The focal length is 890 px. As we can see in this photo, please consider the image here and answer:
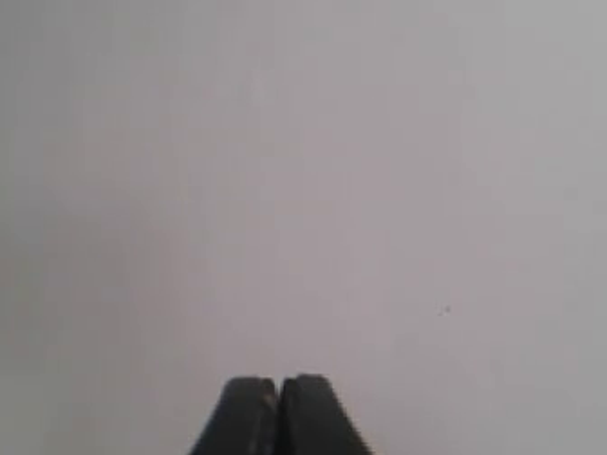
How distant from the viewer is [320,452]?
9.4 centimetres

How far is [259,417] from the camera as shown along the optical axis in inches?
4.01

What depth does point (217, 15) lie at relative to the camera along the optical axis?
38.7cm

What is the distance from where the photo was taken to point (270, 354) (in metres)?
0.38

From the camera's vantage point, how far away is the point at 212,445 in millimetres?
96
